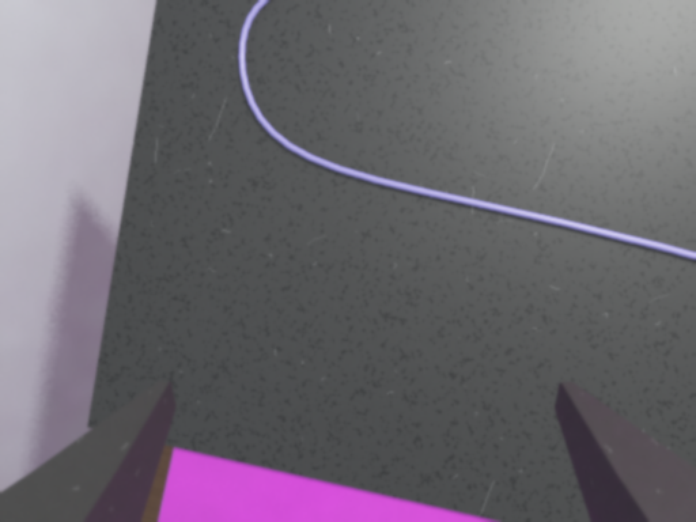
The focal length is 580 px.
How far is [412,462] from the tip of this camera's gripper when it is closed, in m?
0.249

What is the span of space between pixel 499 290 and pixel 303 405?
5.74 inches

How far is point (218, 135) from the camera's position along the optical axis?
0.383 meters

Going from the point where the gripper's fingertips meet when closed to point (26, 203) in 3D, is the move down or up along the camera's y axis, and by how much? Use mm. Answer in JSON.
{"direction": "up", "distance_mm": 102}

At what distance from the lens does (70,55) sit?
711mm

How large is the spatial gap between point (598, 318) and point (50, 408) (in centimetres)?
78.5

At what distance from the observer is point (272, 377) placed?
0.378 metres

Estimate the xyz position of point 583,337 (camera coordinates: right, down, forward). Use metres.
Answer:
(0.144, 0.047, 0.352)

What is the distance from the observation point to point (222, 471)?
38.6 centimetres

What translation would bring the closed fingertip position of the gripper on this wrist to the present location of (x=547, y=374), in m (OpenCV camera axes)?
(0.119, 0.038, 0.216)

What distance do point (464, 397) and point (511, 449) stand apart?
0.043 meters

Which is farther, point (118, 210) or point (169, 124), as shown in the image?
point (118, 210)

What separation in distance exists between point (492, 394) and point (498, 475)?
0.050 metres

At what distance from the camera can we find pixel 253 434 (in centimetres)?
38.0

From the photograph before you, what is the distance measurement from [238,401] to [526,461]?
0.614 ft

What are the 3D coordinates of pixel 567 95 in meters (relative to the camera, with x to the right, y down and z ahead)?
(0.134, -0.101, 0.353)

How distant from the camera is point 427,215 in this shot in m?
0.364

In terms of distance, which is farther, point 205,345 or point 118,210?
point 118,210

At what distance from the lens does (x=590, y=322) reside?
0.351 m

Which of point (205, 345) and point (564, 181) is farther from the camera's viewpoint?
point (205, 345)

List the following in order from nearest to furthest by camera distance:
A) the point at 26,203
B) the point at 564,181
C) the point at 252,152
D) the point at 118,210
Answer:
the point at 564,181
the point at 252,152
the point at 26,203
the point at 118,210

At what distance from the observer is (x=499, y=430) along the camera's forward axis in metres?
0.359

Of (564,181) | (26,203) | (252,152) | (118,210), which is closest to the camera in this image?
(564,181)

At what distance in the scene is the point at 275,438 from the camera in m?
0.378

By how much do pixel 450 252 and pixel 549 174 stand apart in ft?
0.251

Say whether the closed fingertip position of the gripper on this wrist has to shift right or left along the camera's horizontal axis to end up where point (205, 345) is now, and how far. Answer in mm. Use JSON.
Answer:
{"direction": "left", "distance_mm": 99}

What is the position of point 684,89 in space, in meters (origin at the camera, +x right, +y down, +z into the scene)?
(0.201, -0.103, 0.344)
